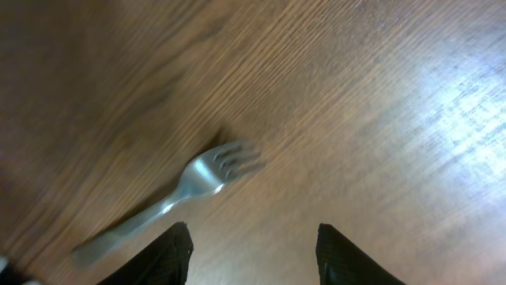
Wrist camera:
Distance the end effector must still advance to draw level with the metal fork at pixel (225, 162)? I need it in m. Round it. Format: JSON
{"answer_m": 0.07}
Is the pointing axis of your fingers within 0.03 m of the metal fork? Format: JSON
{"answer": true}
